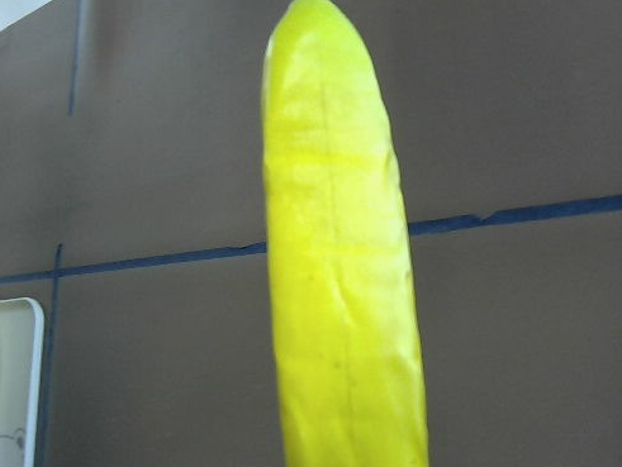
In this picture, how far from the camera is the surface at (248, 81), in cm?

57.5

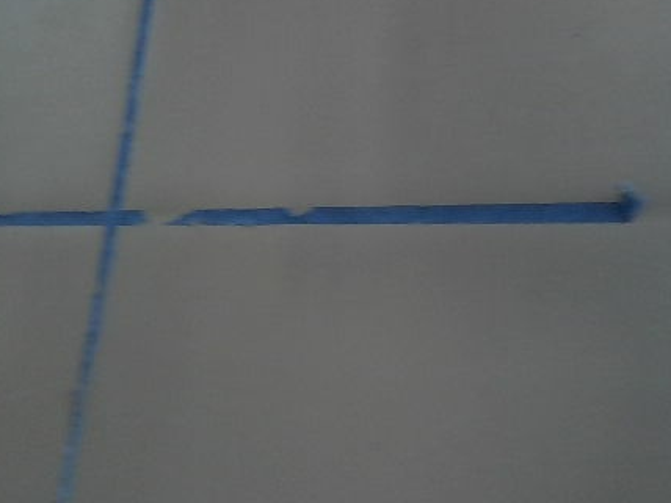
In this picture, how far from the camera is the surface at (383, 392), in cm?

36.8

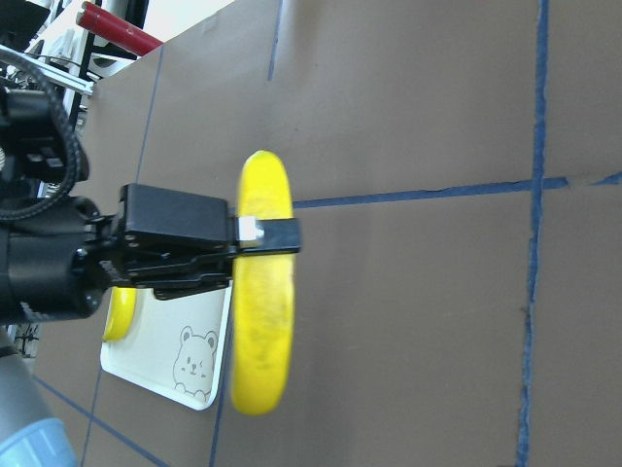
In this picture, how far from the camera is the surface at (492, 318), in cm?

39.9

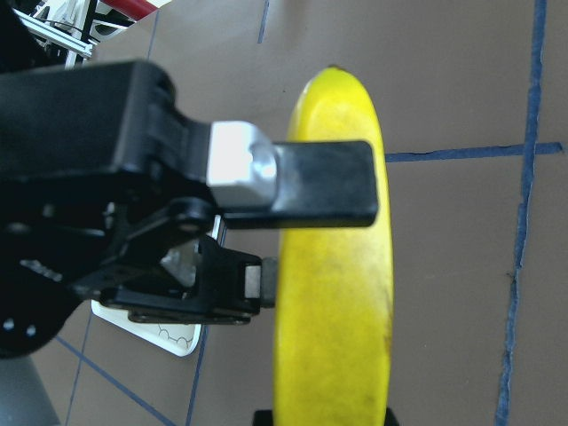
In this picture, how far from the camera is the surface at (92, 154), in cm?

8.4

